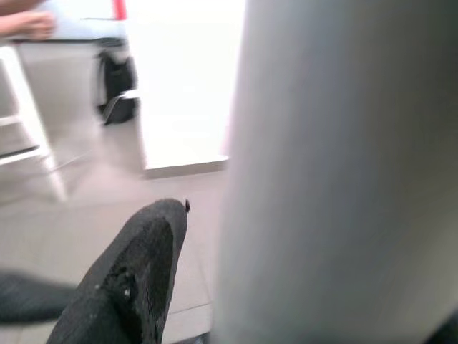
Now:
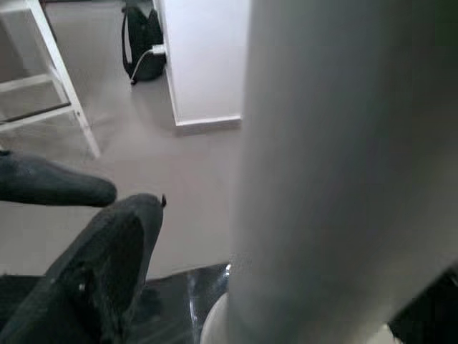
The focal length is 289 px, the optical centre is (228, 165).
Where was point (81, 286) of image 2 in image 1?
on the gripper
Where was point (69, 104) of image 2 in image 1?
[38, 146]
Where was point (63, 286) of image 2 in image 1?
on the gripper
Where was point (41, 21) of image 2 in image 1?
[13, 70]
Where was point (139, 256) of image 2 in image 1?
on the gripper
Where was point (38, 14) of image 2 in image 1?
[11, 63]
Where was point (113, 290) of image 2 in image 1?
on the gripper
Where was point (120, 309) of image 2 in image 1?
on the gripper
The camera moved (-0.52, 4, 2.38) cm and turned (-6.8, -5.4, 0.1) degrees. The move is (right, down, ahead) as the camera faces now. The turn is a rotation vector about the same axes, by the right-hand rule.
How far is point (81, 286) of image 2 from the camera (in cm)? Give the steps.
In image 1: it moves with the camera, so can't triangulate
Depth ~ 6.1 cm
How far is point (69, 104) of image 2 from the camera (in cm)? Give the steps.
In image 1: (38, 146)
Lens distortion: small
Corrected for the turn = (38, 146) rotated by (6.8, 5.4, -0.1) degrees = (72, 113)
Parallax in y = 113 - 104 = 9 px, too small to triangulate
Depth ~ 105.8 cm
